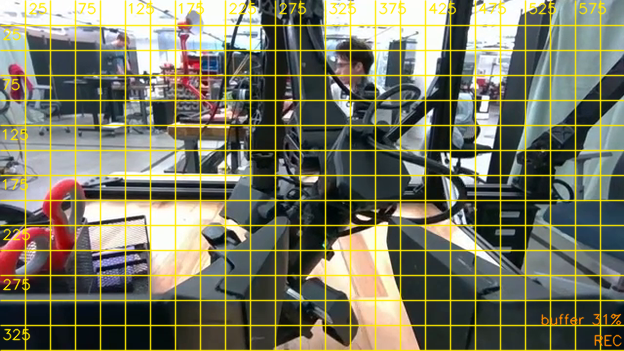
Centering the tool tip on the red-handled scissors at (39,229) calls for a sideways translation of 0.21 m to the left.
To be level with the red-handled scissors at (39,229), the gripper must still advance 0.10 m.
